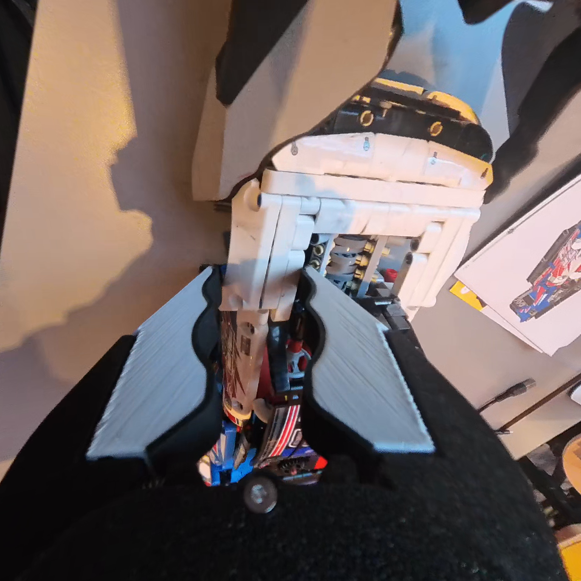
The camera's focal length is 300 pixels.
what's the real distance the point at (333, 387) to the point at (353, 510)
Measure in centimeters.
They're about 2.9 centimeters apart.
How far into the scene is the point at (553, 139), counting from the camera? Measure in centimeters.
11.3 centimeters, roughly.
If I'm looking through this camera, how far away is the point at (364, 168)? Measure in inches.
Approximately 4.7 inches.
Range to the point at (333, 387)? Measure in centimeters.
About 7.7 centimeters from the camera.
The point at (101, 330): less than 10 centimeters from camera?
Nope.
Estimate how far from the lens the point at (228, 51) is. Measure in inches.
The camera is 2.6 inches from the point at (228, 51).
